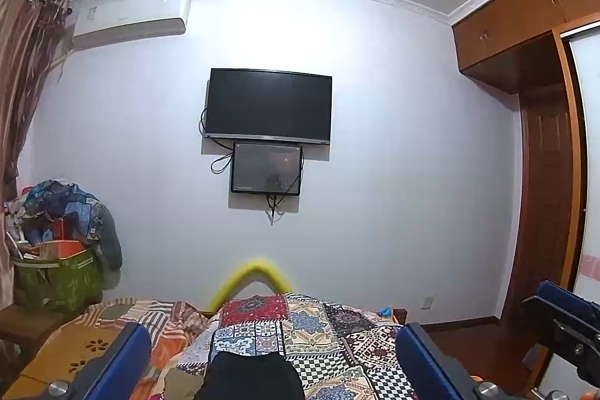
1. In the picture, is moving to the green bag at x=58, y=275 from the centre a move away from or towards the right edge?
Away from
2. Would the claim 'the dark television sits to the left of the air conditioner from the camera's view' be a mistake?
Yes
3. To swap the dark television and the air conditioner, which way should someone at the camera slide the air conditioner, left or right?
Right
